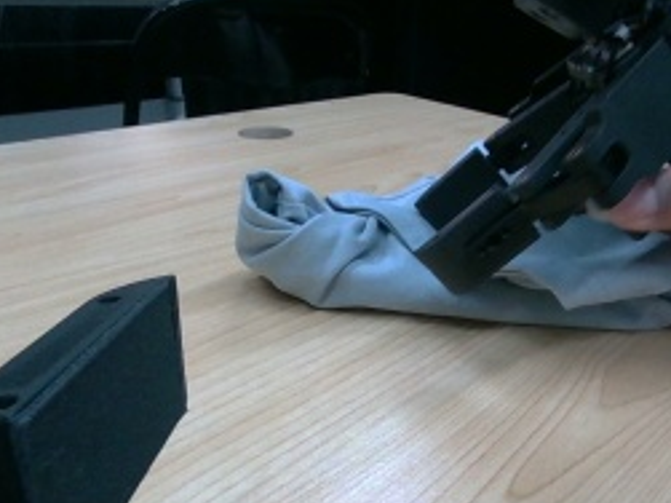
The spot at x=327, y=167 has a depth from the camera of 0.445 metres.
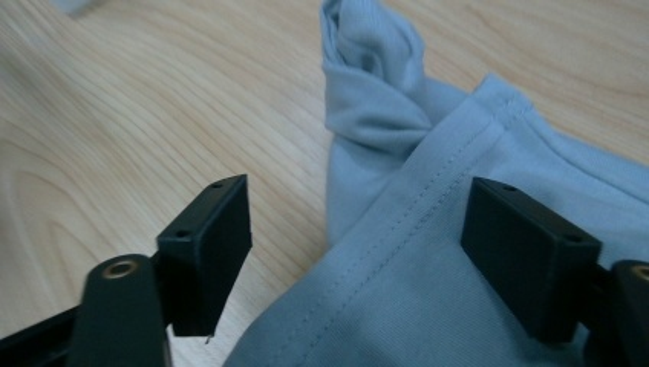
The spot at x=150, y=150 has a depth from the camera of 0.161 metres.
